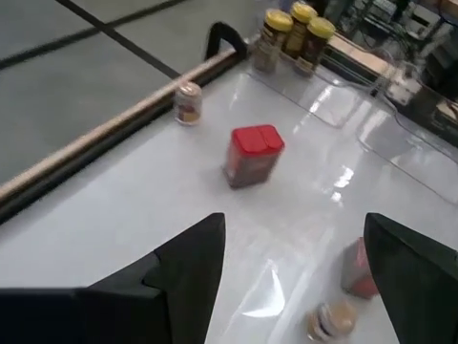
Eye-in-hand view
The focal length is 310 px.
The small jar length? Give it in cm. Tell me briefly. The estimated length of the small jar is 6.5 centimetres.
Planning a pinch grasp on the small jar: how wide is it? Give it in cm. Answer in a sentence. The width across the small jar works out to 4.2 centimetres.
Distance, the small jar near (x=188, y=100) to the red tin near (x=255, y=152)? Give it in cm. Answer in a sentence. Going straight from the small jar to the red tin covers 14.7 centimetres.
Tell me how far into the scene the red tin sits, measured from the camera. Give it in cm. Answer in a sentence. The red tin has a depth from the camera of 39.4 centimetres.
